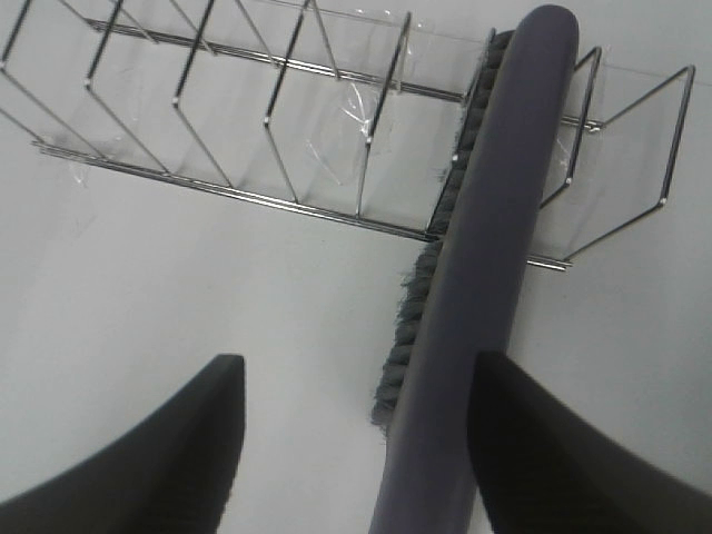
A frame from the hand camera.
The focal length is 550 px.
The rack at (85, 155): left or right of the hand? My answer: left.
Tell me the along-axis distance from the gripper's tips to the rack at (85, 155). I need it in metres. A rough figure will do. Roughly 0.22 m.
